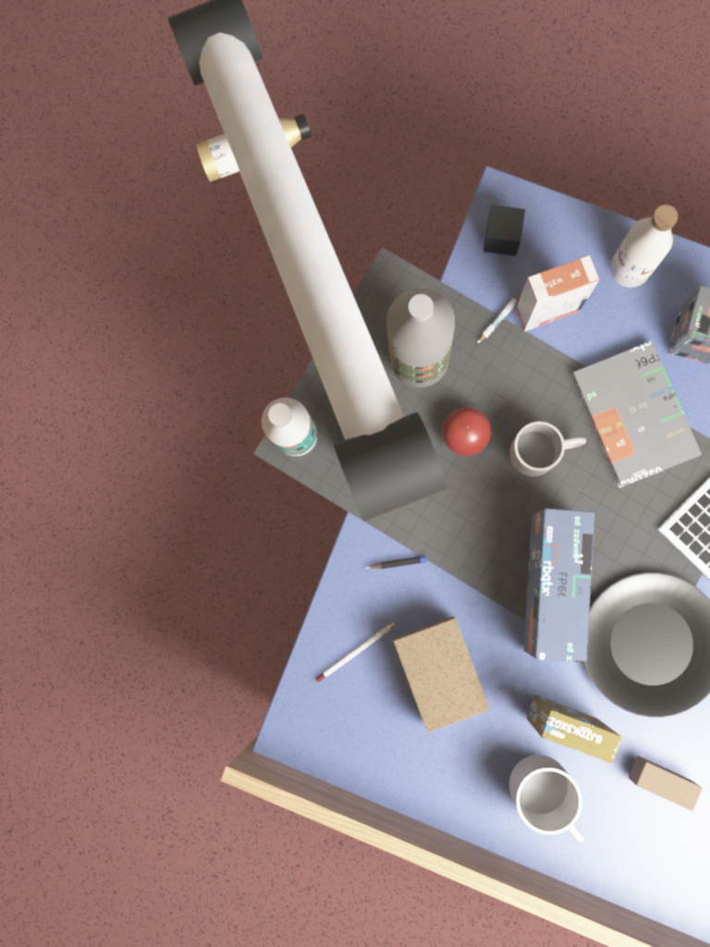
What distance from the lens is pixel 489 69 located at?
2.293 metres

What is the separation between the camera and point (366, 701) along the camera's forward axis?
1.587 metres

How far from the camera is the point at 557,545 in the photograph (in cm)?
143.2

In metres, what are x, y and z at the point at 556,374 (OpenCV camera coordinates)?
(0.298, -0.147, 1.616)

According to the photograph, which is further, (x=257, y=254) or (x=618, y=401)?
(x=257, y=254)

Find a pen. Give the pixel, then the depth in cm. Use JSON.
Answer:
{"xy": [354, 652], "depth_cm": 158.7}

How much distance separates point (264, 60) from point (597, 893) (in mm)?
1748

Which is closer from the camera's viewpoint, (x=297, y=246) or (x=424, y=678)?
(x=297, y=246)

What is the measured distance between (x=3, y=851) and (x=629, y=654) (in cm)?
135.6

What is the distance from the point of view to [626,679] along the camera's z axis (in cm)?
156.2

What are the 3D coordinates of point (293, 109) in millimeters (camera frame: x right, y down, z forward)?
(-130, -769, 2308)

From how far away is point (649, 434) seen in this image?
1579mm

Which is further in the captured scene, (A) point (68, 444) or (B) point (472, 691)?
(A) point (68, 444)

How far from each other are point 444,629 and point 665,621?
32.8 centimetres

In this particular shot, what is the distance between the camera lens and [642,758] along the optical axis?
1.529 metres

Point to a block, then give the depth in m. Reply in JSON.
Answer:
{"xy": [504, 230], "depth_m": 1.572}

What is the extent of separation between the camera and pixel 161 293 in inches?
89.92

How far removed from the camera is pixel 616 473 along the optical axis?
1587 millimetres

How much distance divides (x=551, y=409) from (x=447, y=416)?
160mm
